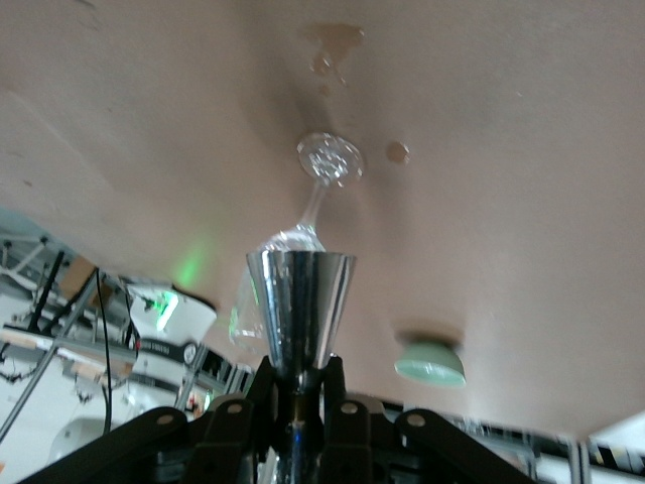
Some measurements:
Measured in 3D, the distance from the surface at 602,63 to the cup at pixel 300,298 is 10.1 inches.
Between the surface at 609,438 and the cup at pixel 300,298, the one lying at greater depth is the surface at 609,438.
The surface at 602,63 appears at a camera distance of 9.7 inches.
In camera coordinates, the surface at 382,124 has a depth of 13.1 inches.
The surface at 97,179 sits 21.1 inches from the camera.
The z-distance from the camera to the surface at 418,49 is 10.6 inches.
The camera sees the surface at 289,468 at a depth of 5.0 inches.
